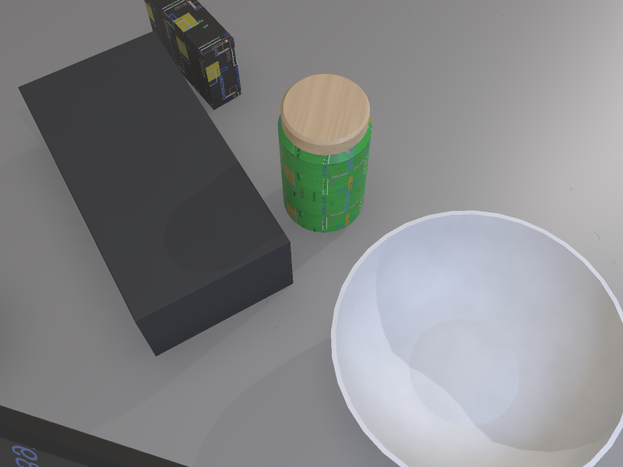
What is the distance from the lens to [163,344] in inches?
19.65

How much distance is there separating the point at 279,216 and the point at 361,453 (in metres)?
0.19

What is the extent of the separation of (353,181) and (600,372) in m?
0.20

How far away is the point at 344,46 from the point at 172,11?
159mm

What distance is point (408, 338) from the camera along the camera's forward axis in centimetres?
50.9

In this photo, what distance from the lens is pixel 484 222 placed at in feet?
1.62

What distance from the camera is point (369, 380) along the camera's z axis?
47.8cm

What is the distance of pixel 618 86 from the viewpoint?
623 millimetres

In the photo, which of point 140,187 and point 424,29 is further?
point 424,29

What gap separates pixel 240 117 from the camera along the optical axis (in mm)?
609

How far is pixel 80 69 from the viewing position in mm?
546

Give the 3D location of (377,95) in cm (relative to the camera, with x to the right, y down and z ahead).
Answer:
(5.7, -11.9, 61.9)

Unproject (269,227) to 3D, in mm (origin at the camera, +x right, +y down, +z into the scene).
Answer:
(-28, -4, 480)

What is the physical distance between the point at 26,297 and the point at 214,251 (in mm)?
163

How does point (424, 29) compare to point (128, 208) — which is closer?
point (128, 208)

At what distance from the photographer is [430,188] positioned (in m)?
0.57

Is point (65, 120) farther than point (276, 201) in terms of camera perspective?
No
